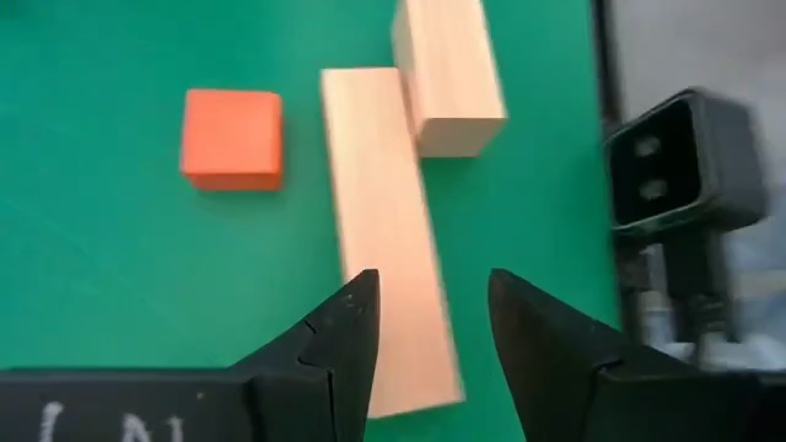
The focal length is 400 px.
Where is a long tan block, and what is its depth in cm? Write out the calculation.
Location: (383, 222)
Edge pixels: (355, 68), (417, 409)
Span in pixels = sqrt((417 - 355)**2 + (409 - 68)**2) = 347 px
True span ~ 11.8 cm
Depth = focal length * true span / span in pixels = 400 * 11.8 / 347 = 13.6 cm
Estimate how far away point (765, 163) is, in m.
0.130
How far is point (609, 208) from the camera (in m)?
0.167
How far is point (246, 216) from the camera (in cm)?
14.2
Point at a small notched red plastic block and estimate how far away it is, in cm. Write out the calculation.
Location: (233, 129)
Edge pixels: (183, 139), (281, 139)
Span in pixels = 281 - 183 = 98 px
True span ~ 3.1 cm
Depth = focal length * true span / span in pixels = 400 * 3.1 / 98 = 12.7 cm
